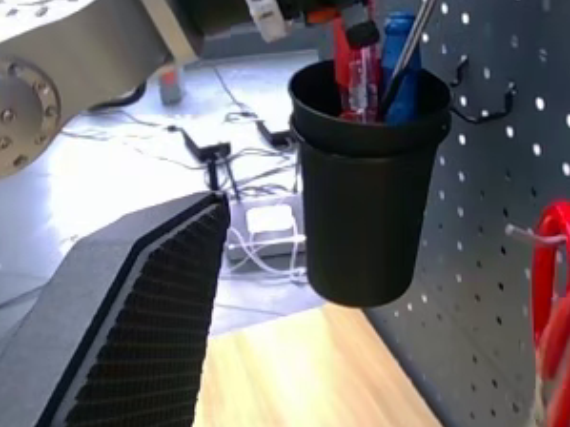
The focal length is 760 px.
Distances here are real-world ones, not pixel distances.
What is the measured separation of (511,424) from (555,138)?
0.20 metres

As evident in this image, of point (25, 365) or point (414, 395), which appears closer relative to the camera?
point (25, 365)

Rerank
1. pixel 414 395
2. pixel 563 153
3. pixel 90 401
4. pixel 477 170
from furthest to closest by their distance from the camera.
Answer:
pixel 414 395, pixel 477 170, pixel 563 153, pixel 90 401

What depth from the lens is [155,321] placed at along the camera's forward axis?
82 millimetres

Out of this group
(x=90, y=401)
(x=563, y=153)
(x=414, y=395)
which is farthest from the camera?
(x=414, y=395)

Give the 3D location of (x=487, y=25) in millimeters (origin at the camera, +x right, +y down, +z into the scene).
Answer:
(99, -93, 355)

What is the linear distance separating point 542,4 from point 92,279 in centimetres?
27.9

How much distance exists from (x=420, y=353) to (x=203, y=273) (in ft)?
1.62

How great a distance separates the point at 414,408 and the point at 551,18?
0.35 meters

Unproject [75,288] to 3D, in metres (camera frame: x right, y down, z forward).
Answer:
(-0.020, 0.007, 0.077)

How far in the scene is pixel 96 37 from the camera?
0.27 metres

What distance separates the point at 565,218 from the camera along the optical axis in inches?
9.55

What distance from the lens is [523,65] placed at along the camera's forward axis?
1.092 ft

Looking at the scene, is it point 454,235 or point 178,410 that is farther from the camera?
point 454,235

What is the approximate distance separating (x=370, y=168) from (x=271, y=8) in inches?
4.14

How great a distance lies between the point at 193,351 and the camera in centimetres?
9.3

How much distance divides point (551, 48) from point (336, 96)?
0.12 m

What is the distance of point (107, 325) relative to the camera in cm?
7.4

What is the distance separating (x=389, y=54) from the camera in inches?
14.42

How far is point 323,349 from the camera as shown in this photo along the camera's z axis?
63.9 centimetres

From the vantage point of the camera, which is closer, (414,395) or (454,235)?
(454,235)

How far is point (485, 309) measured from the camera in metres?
0.45

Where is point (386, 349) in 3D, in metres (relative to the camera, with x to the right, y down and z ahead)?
(0.085, 0.113, 0.632)
